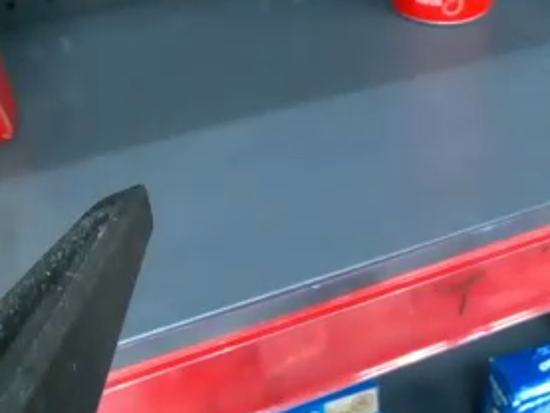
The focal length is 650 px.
Comparing point (241,267) and point (408,100), the more distant object is point (408,100).
Along the camera's viewing axis, point (100,36) is 43 cm out.
The picture puts point (408,344) at a depth of 27 cm.
The direct distance between point (408,100) and point (408,344) works out to 14 cm.
The distance between the lens and point (531,46) is 38 cm.
